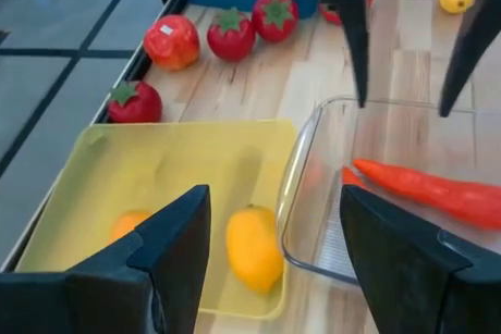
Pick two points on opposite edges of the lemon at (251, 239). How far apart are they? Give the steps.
Real size ≈ 7.8 cm
Endpoints: (245, 208), (262, 294)
Size in the image = sqrt((262 - 245)^2 + (294 - 208)^2) = 88 px
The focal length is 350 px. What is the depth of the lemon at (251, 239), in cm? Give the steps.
Depth = focal length * real size / size in the image = 350 * 7.8 / 88 = 31.0 cm
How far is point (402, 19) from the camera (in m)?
0.494
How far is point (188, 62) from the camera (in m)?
0.526
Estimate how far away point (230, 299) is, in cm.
33.6
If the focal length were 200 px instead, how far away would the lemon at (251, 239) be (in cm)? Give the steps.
Depth = focal length * real size / size in the image = 200 * 7.8 / 88 = 17.7 cm
